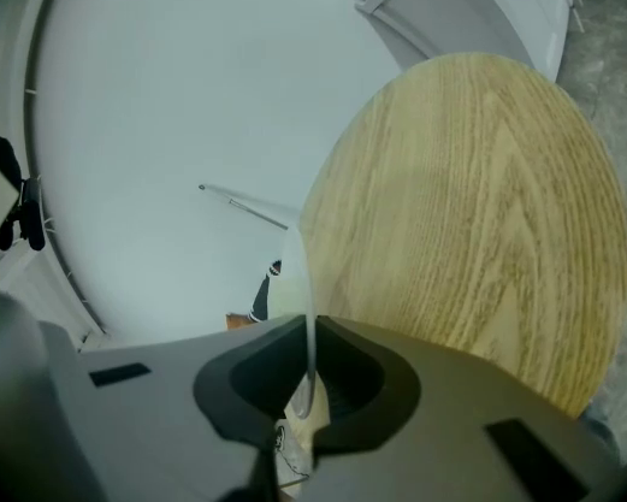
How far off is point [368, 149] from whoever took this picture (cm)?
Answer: The depth is 23.5 centimeters.
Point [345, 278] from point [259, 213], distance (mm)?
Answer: It's about 726 millimeters.
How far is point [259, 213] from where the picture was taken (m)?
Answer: Estimated at 0.840 meters.
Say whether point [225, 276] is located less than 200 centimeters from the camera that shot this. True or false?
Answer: True.
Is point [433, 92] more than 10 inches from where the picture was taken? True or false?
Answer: False.
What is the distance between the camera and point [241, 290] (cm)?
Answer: I'd estimate 127.1 centimeters.
